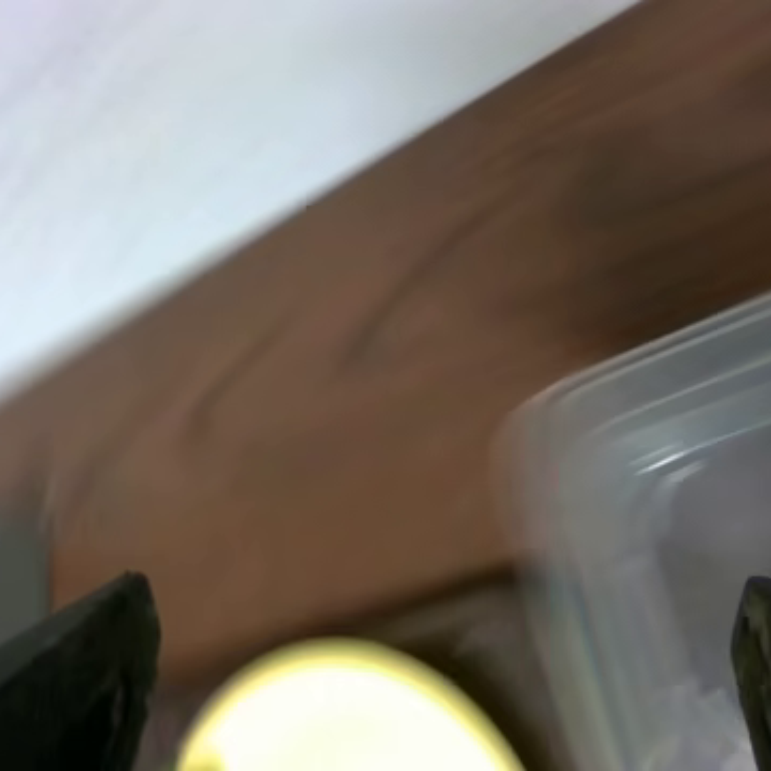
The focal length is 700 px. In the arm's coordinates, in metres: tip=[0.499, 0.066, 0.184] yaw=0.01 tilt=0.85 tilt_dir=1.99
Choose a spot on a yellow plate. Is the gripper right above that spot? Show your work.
Yellow plate: pixel (337, 705)
Spot straight below the gripper: (647, 629)
Offset right in the picture ≈ -0.127 m
Offset up in the picture ≈ -0.031 m
Picture right, in the arm's axes = (cos(yaw), sin(yaw)) = (cos(0.01), sin(0.01)) = (1.000, 0.010)
Picture up, in the arm's axes = (-sin(yaw), cos(yaw)) = (-0.010, 1.000)
Move = offset right × picture right + offset up × picture up = -0.127 × (1.000, 0.010) + (-0.031) × (-0.010, 1.000) = (-0.127, -0.032) m
New position = tip + move = (0.499, 0.066) + (-0.127, -0.032) = (0.372, 0.034) m
Length of the move = √((-0.127)² + (-0.032)²) = 0.131 m
Lined up (within 0.02 m)? 0.131 ≥ 0.02, so no
